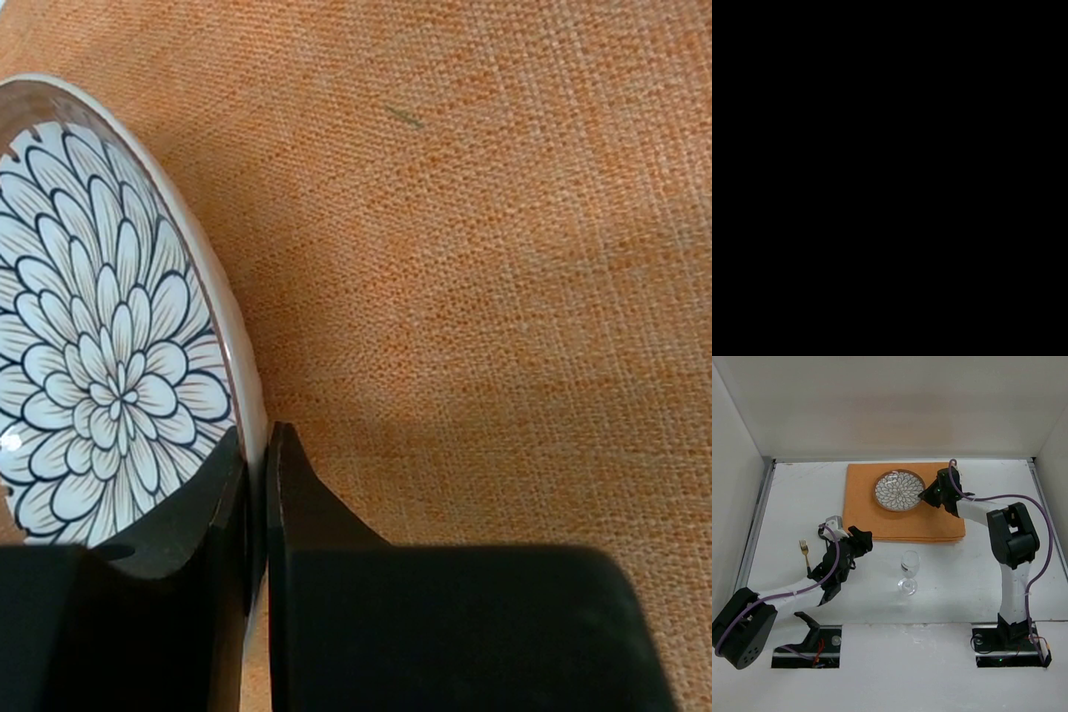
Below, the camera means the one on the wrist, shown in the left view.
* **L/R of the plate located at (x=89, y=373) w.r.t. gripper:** left
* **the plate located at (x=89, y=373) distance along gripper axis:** 5.9 cm
